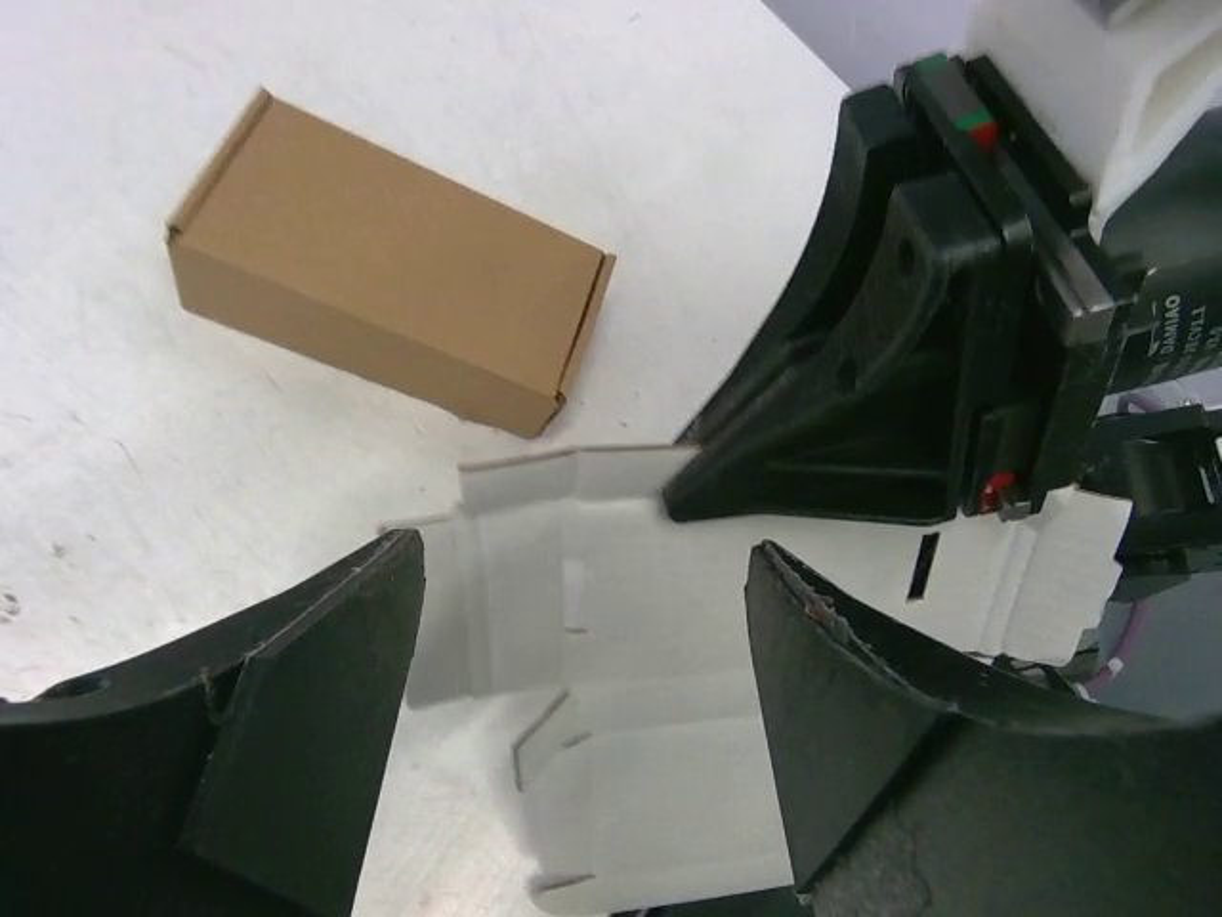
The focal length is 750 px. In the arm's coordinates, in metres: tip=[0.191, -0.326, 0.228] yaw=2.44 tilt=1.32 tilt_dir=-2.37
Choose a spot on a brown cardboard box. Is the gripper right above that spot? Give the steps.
Brown cardboard box: pixel (319, 243)
Going straight down, the gripper lands at: (470, 649)
Offset right in the image ≈ -0.075 m
Offset up in the image ≈ 0.177 m
Image right, in the arm's axes = (cos(yaw), sin(yaw)) = (cos(2.44), sin(2.44)) = (-0.764, 0.645)
Image up, in the arm's axes = (-sin(yaw), cos(yaw)) = (-0.645, -0.764)
Move = offset right × image right + offset up × image up = -0.075 × (-0.764, 0.645) + 0.177 × (-0.645, -0.764) = (-0.057, -0.184) m
Target = tip + move = (0.191, -0.326) + (-0.057, -0.184) = (0.134, -0.510) m
Length of the move = √((-0.057)² + (-0.184)²) = 0.193 m
Lined up (within 0.02 m)? 0.193 ≥ 0.02, so no
